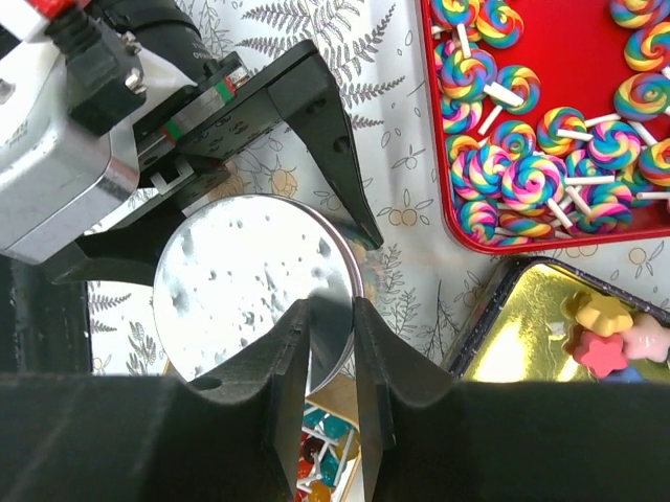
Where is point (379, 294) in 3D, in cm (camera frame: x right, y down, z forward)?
(2.6, 2.3, 24.5)

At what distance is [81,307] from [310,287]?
22.9 cm

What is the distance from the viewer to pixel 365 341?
4.09 inches

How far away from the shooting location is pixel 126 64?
0.092 meters

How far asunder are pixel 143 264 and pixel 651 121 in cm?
25.8

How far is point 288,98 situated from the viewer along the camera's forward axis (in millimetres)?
138

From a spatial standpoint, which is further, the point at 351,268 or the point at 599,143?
the point at 599,143

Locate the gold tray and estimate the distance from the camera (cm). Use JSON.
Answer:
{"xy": [517, 314], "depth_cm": 22.1}

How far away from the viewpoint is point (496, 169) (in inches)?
8.25

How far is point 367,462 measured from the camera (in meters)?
0.098

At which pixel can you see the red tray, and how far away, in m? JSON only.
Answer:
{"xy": [571, 48], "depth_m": 0.215}

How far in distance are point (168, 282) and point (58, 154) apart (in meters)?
0.083

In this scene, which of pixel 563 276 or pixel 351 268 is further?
pixel 563 276

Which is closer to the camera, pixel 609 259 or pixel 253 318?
pixel 253 318

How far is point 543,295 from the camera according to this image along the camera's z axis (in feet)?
0.714

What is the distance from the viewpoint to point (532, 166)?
7.83 inches

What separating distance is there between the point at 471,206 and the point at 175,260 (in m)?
0.146

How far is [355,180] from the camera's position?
0.192 metres

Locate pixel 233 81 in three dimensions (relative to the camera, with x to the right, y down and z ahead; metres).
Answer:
(-0.035, -0.061, 0.143)

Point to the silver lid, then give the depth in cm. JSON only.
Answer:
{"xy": [247, 277], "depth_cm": 15.7}
